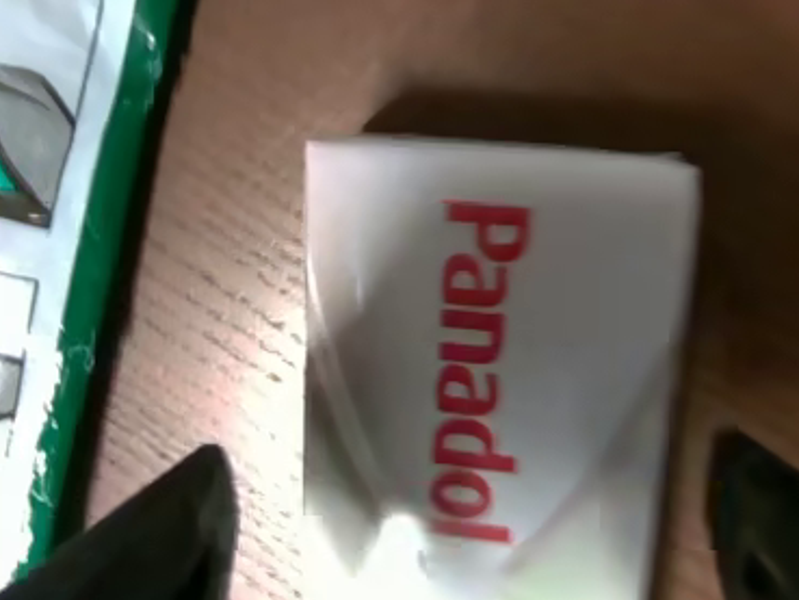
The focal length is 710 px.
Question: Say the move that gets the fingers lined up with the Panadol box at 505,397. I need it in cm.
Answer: 0.7 cm to the right, then 1.6 cm up

